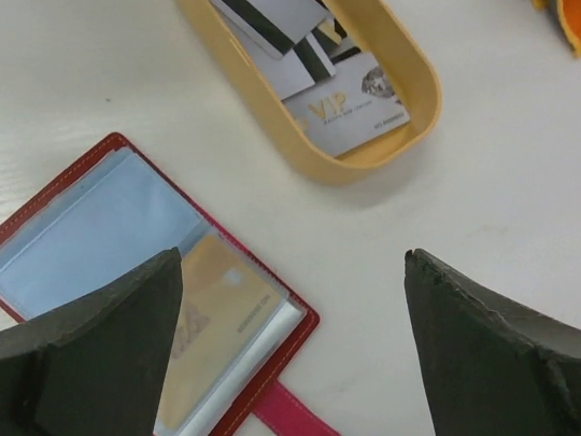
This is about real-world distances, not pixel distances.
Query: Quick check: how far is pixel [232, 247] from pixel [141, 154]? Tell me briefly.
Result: Roughly 7.3 centimeters in a straight line.
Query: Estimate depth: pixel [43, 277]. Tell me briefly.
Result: It's 22.8 centimeters away.
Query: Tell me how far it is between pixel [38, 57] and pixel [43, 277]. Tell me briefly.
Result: 12.6 centimeters
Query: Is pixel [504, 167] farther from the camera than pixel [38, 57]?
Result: yes
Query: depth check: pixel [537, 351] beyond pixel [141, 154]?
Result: no
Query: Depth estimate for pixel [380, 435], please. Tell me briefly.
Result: It's roughly 26.4 centimeters from the lens.
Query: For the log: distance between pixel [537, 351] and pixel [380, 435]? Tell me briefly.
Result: 22.0 centimeters
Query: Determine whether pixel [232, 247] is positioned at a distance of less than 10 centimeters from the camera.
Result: no
